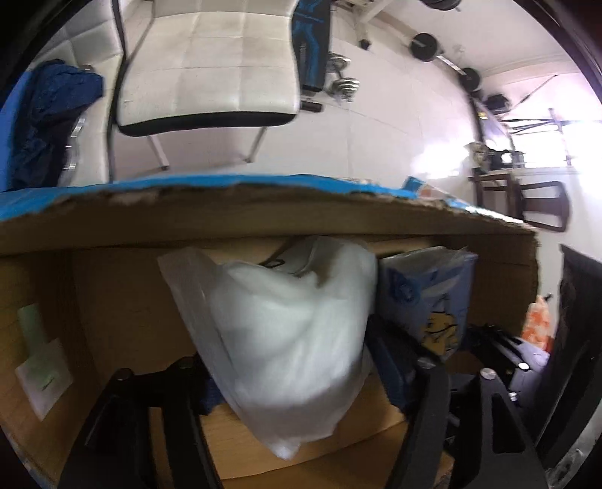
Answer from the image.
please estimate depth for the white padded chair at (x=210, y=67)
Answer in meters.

0.357

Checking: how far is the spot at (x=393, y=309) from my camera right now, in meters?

0.129

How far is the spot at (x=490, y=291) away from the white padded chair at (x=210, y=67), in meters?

0.616

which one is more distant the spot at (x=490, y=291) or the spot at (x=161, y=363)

spot at (x=490, y=291)

